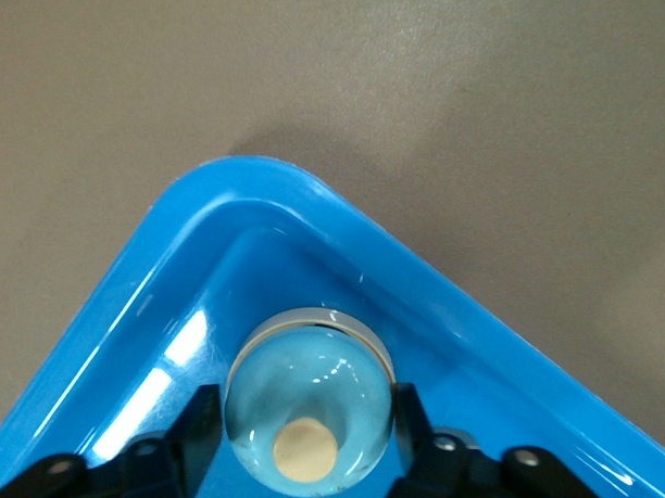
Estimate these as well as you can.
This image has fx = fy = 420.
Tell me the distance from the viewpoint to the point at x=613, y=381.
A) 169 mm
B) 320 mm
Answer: A)
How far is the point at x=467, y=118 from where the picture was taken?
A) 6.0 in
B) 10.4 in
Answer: A)
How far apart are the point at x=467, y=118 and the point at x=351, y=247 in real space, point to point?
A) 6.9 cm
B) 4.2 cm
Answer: A)
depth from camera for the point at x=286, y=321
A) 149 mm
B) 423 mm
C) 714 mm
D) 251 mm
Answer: A)
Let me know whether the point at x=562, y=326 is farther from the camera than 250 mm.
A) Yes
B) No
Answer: B)
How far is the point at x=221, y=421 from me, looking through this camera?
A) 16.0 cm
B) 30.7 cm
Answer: A)
